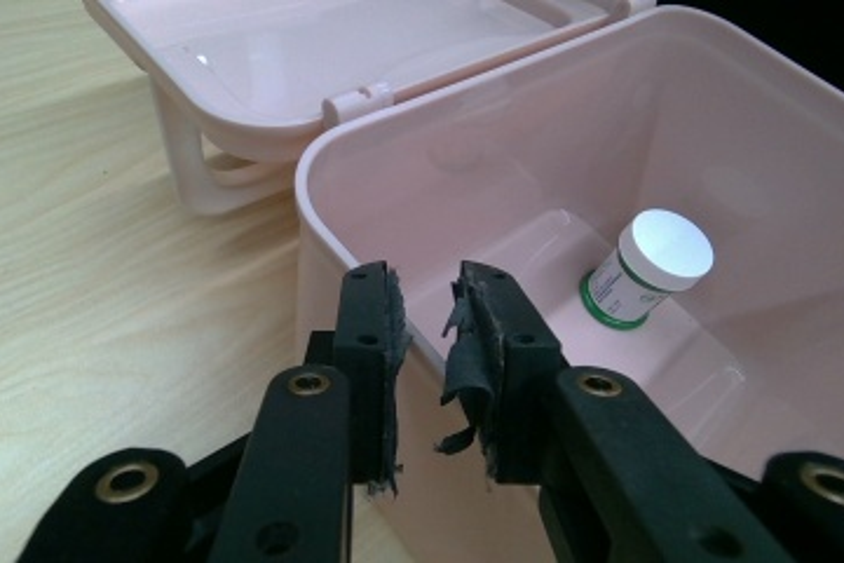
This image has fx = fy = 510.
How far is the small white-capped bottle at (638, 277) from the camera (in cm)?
24.7
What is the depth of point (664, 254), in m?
0.234
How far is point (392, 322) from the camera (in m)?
0.088
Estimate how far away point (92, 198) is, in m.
0.264
